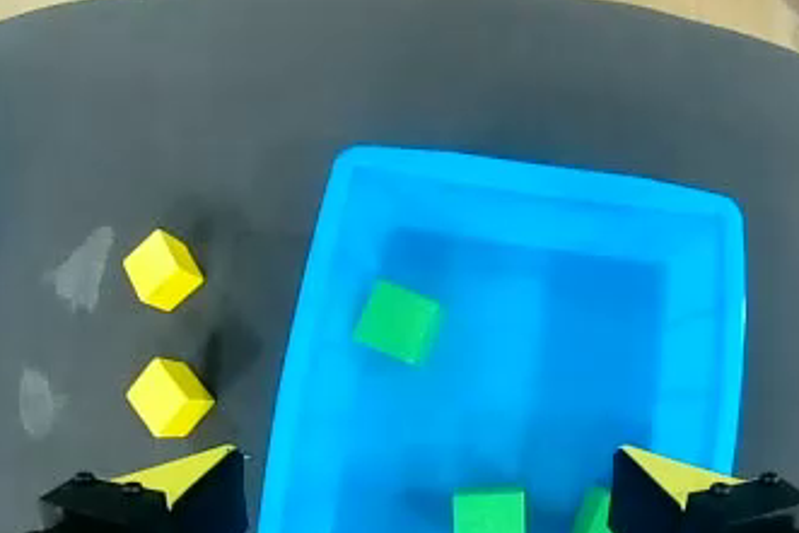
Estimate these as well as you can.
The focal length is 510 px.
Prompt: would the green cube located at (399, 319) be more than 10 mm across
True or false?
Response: true

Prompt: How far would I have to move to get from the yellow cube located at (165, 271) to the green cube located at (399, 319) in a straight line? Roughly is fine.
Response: around 133 mm

